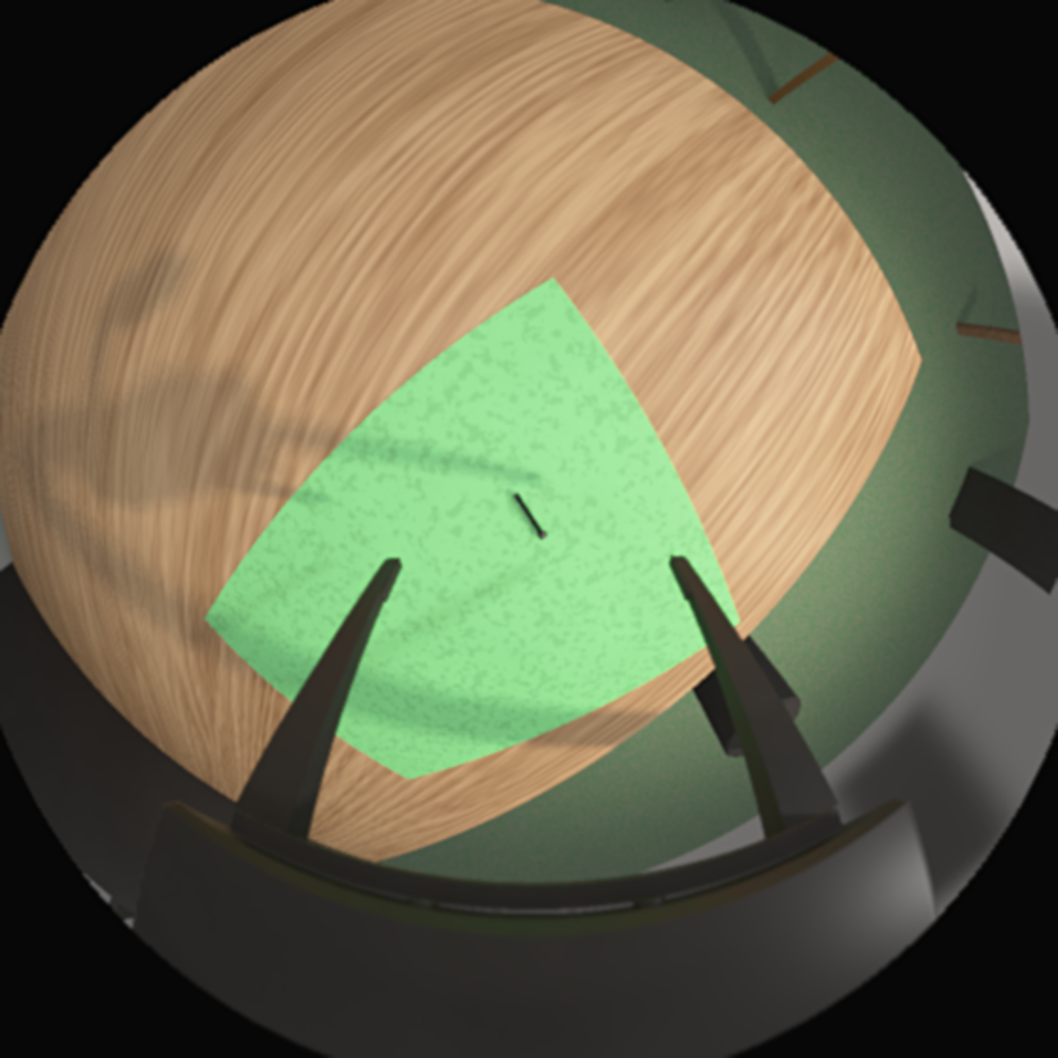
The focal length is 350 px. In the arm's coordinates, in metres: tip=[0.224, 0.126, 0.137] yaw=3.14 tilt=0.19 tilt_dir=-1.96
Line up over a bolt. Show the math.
Bolt: pixel (531, 518)
Going straight down, the gripper lands at: (528, 521)
Offset right in the picture ~ 0.002 m
Offset up in the picture ~ 0.003 m
Picture right, in the arm's axes = (cos(yaw), sin(yaw)) = (cos(3.14), sin(3.14)) = (-1.000, 0.002)
Picture up, in the arm's axes = (-sin(yaw), cos(yaw)) = (-0.002, -1.000)
Move = offset right * picture right + offset up * picture up = 0.002 * (-1.000, 0.002) + 0.003 * (-0.002, -1.000) = (-0.002, -0.003) m
New position = tip + move = (0.224, 0.126) + (-0.002, -0.003) = (0.222, 0.123) m
Length of the move = sqrt((-0.002)**2 + (-0.003)**2) = 0.004 m
Lined up before moving (within 0.02 m)? 0.004 < 0.02, so yes
